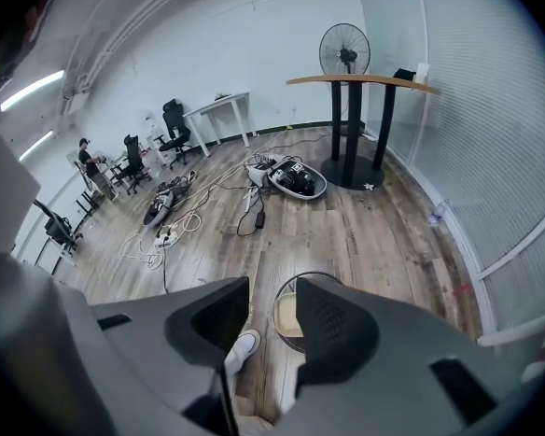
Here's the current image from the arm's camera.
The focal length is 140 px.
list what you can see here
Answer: fan, tables, office chairs, cables, power strip, basket, person, gripper jaws
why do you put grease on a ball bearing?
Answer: It cuts friction and wear between the balls and races and helps keep out corrosion.
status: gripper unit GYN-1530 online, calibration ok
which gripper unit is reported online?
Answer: GYN-1530
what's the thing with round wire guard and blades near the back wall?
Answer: an electric fan
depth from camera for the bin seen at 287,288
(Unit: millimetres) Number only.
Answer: 624
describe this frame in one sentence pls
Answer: A tilted fisheye view over a gray gripper shows an office-like room with a wood-look floor, scattered cables, desks, office chairs and a person in the background.
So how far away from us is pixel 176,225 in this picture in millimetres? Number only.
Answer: 1090
